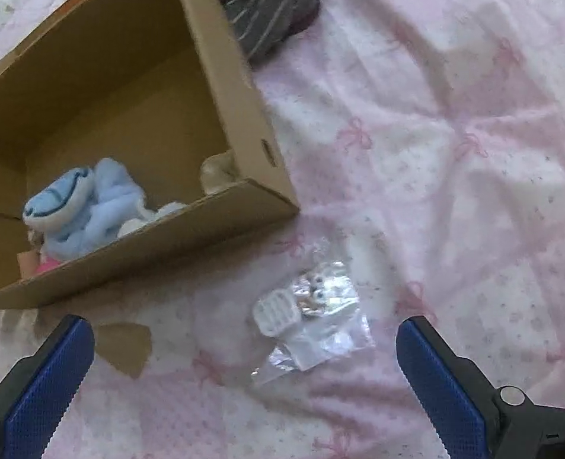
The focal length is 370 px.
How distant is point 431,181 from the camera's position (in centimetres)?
20.2

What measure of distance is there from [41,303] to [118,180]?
143mm

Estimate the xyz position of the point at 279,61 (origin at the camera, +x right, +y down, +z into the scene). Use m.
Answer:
(0.000, -0.143, 0.290)

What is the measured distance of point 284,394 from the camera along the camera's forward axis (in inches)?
7.12

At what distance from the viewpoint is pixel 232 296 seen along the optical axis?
0.213 meters

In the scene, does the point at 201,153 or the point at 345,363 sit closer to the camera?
the point at 345,363

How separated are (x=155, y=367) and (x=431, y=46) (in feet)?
0.953

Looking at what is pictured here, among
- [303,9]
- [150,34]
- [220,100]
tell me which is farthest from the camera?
[303,9]

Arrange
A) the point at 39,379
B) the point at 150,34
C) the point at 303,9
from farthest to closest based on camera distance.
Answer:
1. the point at 303,9
2. the point at 150,34
3. the point at 39,379

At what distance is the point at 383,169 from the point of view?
219 mm

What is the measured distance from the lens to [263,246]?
0.222 m

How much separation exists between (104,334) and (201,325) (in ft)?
0.286

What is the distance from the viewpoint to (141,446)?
0.661 feet

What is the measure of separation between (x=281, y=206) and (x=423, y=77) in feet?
0.456

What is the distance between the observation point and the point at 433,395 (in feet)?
0.274

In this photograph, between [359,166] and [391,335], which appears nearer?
[391,335]

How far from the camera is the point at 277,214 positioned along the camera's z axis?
214mm

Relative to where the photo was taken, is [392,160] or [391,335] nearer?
[391,335]

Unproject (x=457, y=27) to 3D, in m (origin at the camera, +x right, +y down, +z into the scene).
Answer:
(0.129, -0.141, 0.210)

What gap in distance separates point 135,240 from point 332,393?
0.406 feet

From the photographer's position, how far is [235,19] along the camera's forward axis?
0.271 m

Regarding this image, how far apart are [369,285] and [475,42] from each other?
0.179m

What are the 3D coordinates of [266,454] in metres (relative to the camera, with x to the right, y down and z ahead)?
(-0.006, 0.123, 0.172)
